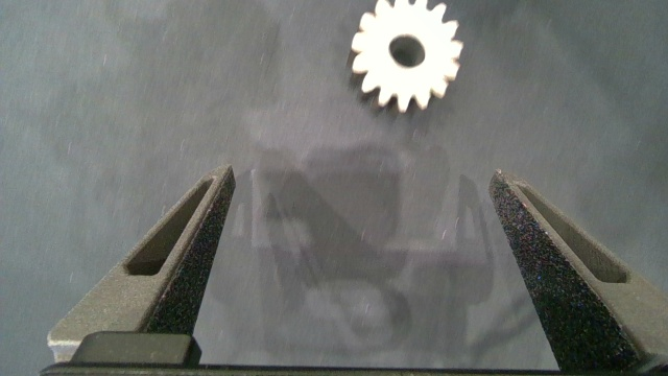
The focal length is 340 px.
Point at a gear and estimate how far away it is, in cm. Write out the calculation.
Position in the image: (407, 48)
Edge pixels: (356, 56), (458, 56)
Size in pixels = 458 − 356 = 102 px
Actual size ≈ 4.0 cm
Distance from the camera = focal length × actual size / size in pixels = 340 × 4.0 / 102 = 13.3 cm
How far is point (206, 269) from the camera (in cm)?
9.9
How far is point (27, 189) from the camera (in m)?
0.145
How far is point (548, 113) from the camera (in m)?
0.161
